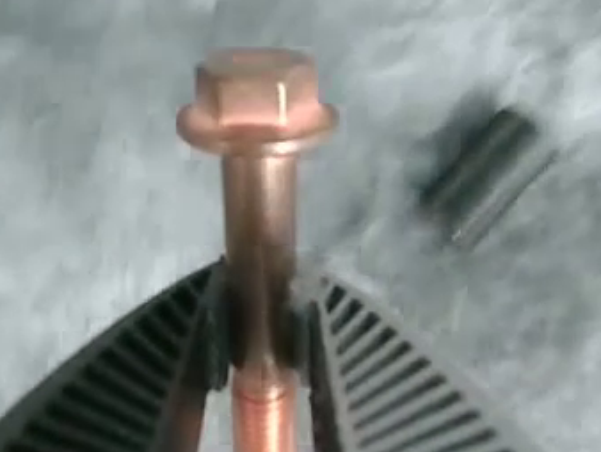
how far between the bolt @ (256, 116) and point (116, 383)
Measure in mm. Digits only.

37

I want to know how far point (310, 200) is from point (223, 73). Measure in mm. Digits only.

103

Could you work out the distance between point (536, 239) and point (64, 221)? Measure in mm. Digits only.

119

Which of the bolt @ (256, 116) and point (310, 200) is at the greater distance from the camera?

point (310, 200)

